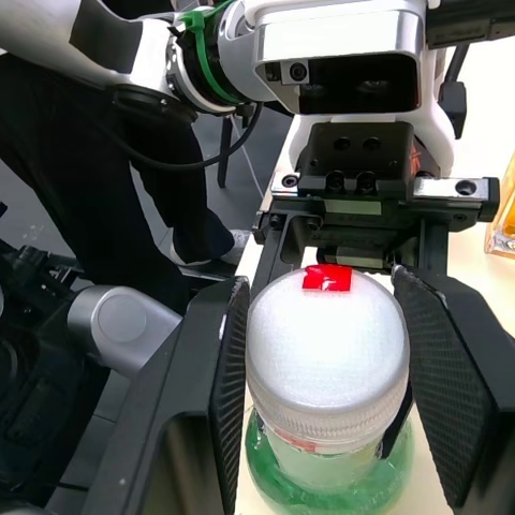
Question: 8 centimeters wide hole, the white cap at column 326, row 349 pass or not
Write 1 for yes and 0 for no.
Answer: 1

